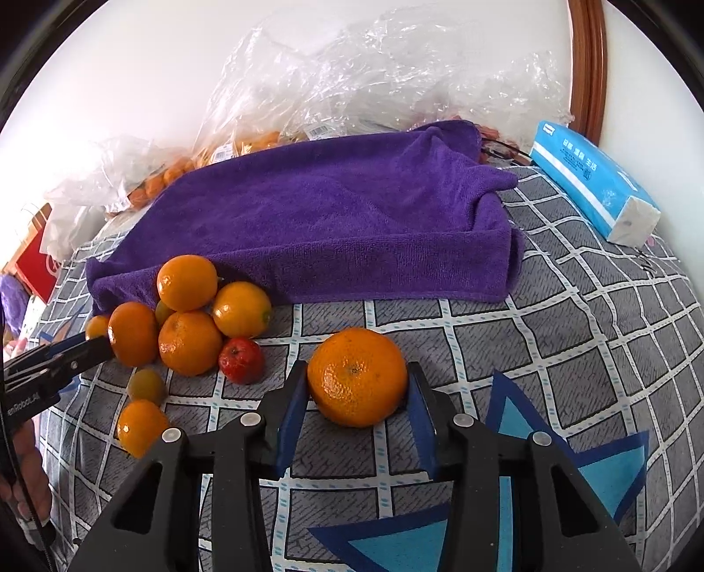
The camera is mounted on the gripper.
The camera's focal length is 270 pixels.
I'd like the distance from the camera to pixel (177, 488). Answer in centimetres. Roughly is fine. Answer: 4 centimetres
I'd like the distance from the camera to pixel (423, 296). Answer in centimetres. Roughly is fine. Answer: 15 centimetres
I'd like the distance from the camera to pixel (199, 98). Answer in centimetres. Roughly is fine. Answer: 33 centimetres
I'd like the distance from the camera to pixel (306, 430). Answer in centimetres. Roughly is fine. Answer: 11 centimetres
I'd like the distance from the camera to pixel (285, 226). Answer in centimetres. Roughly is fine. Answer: 21 centimetres
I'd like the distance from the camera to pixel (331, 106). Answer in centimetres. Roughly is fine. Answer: 28 centimetres
